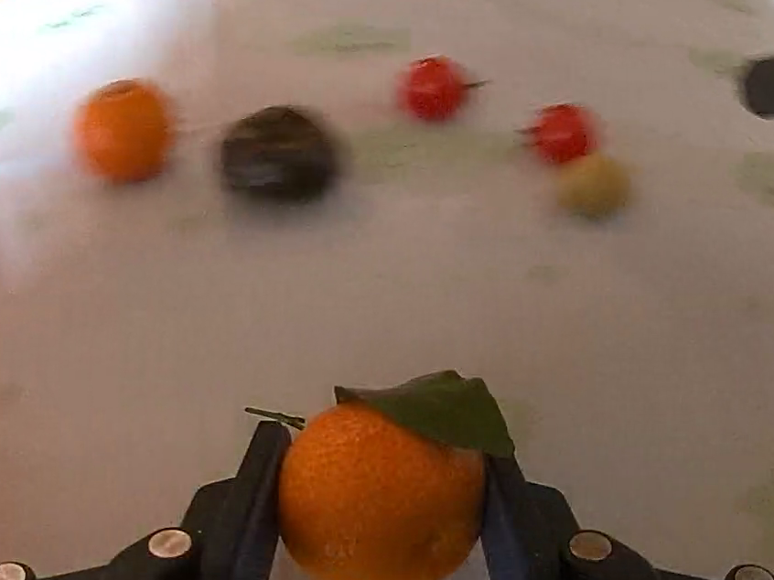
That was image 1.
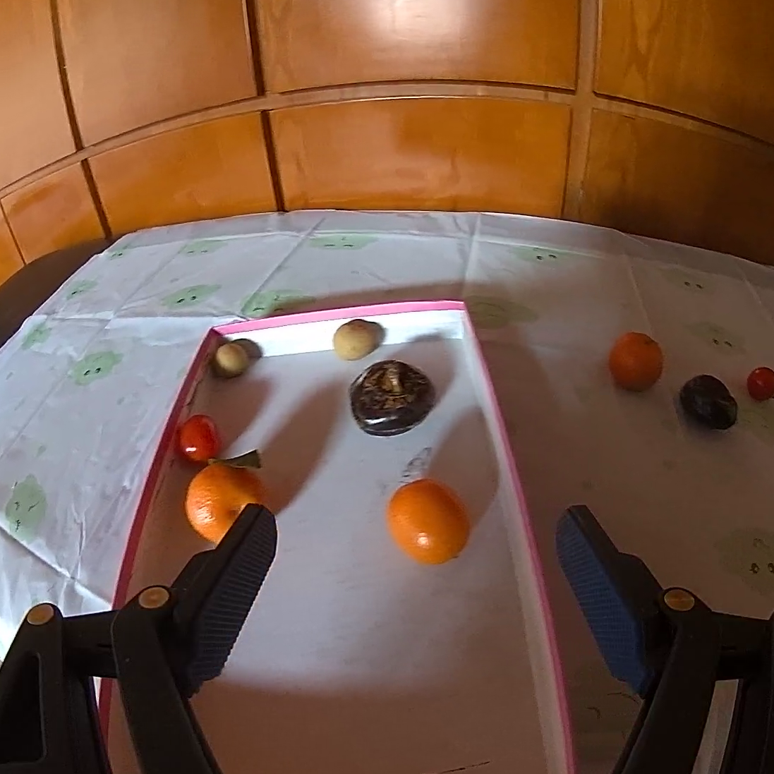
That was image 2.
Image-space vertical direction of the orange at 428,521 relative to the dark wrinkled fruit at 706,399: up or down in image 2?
down
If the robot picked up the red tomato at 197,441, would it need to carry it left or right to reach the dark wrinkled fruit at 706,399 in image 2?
right
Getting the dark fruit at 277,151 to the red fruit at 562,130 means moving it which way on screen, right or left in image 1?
right
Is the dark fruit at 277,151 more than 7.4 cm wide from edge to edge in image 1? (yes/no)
no
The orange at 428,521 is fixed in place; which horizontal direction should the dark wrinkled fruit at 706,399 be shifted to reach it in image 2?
left
